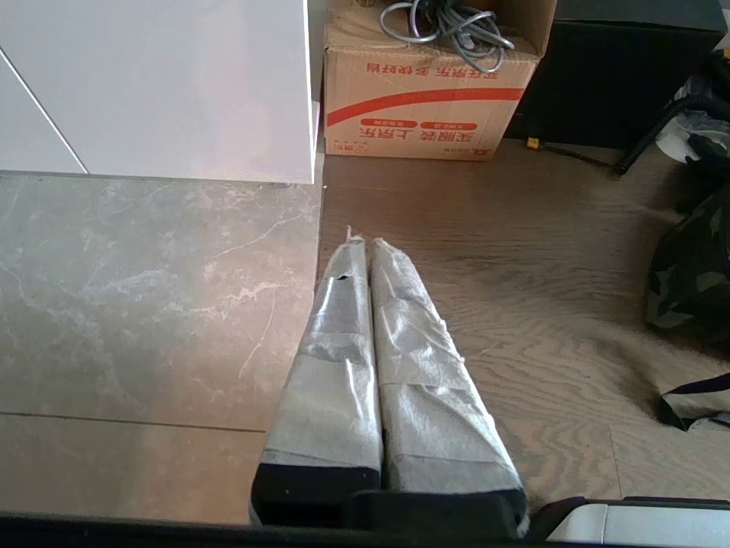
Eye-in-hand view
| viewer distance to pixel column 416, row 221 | 86.4 cm |
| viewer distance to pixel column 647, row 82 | 81.2 cm |
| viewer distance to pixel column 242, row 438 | 68.0 cm |
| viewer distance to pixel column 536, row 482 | 69.5 cm |
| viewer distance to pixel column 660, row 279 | 80.4 cm |
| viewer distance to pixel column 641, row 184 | 93.0 cm |
